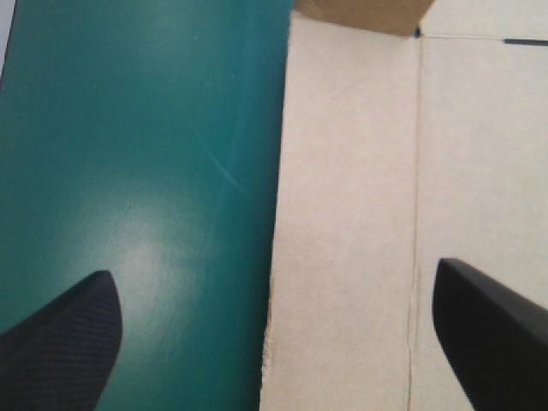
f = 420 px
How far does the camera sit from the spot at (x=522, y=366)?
roughly 8.1cm
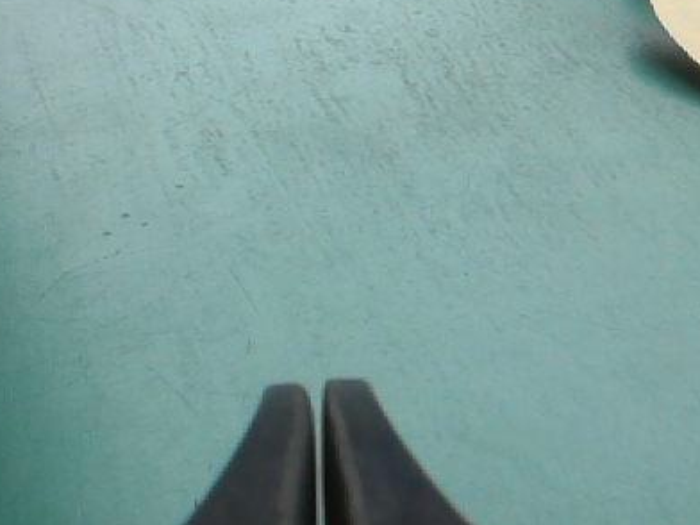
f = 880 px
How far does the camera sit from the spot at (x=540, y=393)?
roughly 33.9cm
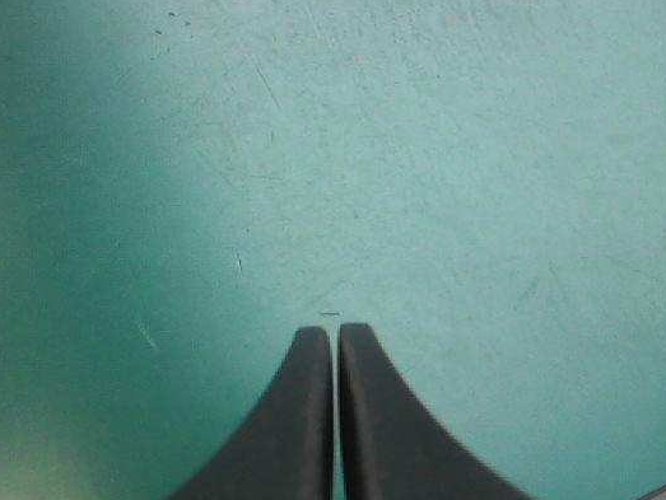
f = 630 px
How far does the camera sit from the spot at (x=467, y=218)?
roughly 32.4cm
